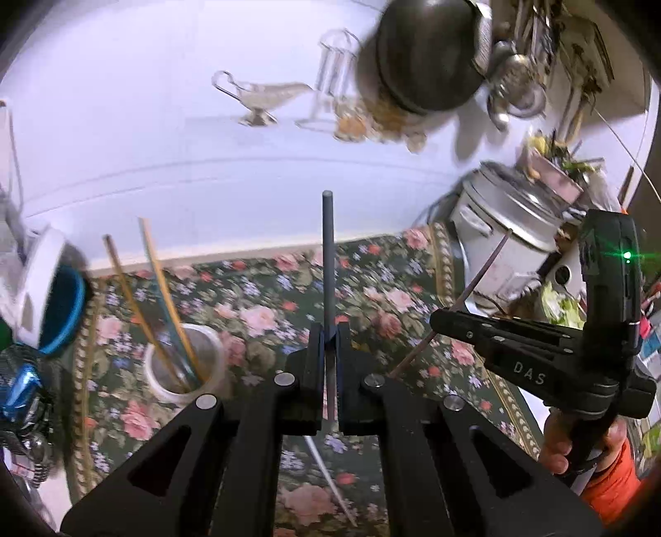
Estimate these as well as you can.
the floral mat at (393, 298)–the gravy boat at (265, 97) distance (inches) = 16
depth of the white cup at (182, 372) (inches) = 9
further back: the floral mat at (393, 298) or the grey chopstick at (329, 256) = floral mat
farther target (the white rice cooker at (481, 249), the gravy boat at (265, 97)) = white rice cooker
depth at pixel (217, 375) (inches) = 8
depth reading for pixel (521, 371) (inches) = 4
pixel (216, 374) depth value (inches) = 8
